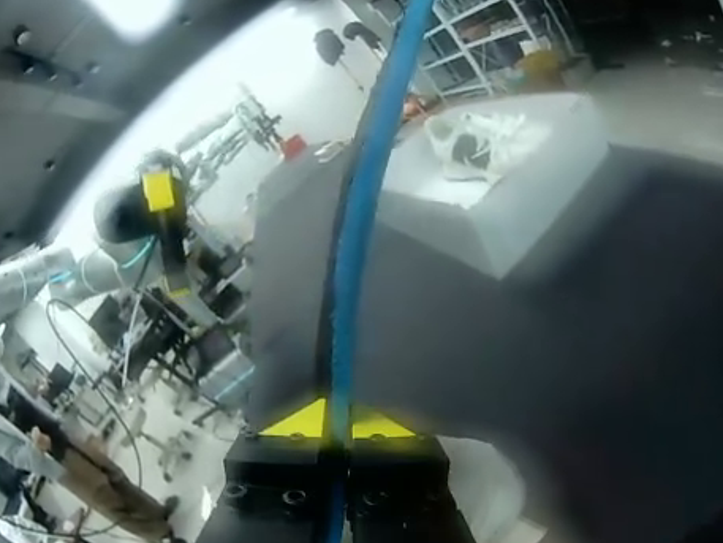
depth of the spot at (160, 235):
0.32 meters.
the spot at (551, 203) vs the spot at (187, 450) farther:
The spot at (187, 450).
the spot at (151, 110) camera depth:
3.47 meters.
